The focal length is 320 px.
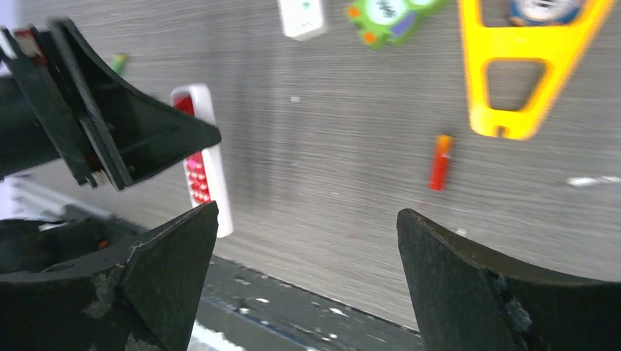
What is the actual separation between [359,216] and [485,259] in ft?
0.674

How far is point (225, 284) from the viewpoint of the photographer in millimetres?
383

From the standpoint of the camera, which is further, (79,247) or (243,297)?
(79,247)

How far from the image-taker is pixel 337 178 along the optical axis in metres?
0.293

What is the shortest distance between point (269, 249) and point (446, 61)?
24.7 cm

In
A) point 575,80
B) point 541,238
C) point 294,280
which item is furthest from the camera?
point 294,280

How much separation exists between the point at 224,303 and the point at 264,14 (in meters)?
0.331

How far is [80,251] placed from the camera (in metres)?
0.459

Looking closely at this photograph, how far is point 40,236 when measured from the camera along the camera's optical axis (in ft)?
1.386

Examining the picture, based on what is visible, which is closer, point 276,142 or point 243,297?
point 276,142

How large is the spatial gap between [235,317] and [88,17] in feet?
1.527

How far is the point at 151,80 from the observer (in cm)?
40.1

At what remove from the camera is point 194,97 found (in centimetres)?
24.9

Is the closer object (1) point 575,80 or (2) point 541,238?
(1) point 575,80

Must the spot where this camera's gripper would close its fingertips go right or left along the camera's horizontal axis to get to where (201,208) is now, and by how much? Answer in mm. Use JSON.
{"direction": "left", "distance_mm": 44}

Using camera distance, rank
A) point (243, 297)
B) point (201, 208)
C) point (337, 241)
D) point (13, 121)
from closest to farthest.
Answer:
point (201, 208) < point (13, 121) < point (337, 241) < point (243, 297)

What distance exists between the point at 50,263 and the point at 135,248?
1.507 feet

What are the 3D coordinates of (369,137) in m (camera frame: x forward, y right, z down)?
(0.274, 0.049, -0.034)

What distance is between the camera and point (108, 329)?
7.0 cm

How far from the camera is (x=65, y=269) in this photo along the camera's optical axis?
7.1 cm

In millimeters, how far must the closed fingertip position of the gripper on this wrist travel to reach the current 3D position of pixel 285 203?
178

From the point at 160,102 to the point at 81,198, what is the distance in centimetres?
43.3

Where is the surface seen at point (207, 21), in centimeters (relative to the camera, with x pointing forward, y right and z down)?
(34.3, -11.4, -17.0)

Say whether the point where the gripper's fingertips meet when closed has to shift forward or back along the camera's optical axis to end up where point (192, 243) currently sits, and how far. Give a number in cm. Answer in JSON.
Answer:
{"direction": "back", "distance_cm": 3.2}

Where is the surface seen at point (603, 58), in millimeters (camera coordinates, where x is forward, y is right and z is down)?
(195, 181, -73)

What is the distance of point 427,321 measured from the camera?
11.0 cm

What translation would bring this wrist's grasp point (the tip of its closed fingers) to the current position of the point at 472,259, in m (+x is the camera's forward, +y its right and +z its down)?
(-0.066, 0.046, 0.005)
